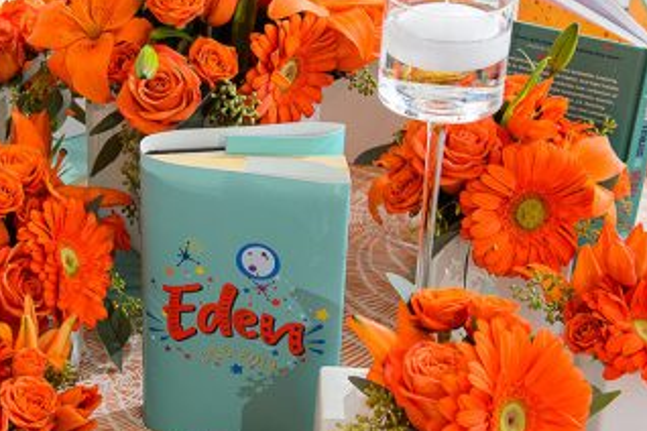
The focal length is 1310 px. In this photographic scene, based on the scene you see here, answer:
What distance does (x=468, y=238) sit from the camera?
43.4 inches

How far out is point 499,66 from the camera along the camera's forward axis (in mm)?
979

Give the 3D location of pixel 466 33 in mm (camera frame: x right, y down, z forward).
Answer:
(104, -133, 964)

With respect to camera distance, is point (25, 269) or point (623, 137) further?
point (623, 137)

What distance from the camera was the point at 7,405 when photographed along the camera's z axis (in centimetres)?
89

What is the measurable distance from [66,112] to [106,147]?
0.28 ft

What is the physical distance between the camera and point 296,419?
1.07 meters

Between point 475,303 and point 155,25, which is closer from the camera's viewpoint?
point 475,303

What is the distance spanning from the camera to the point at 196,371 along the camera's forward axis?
1.07 meters

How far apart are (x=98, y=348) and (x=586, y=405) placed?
0.50 m

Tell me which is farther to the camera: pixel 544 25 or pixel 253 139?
pixel 544 25

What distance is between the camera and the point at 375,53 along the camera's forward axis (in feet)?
3.82

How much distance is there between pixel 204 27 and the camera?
44.6 inches

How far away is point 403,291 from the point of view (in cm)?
99

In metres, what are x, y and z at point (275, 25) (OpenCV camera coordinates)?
(-0.04, -0.16, 1.11)

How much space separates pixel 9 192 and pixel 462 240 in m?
0.39

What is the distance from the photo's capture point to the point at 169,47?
3.59ft

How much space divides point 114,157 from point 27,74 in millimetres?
145

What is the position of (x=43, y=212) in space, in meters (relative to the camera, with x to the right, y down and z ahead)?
(-0.21, 0.00, 0.98)

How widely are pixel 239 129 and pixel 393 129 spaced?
436 mm

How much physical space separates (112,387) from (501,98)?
0.43 metres
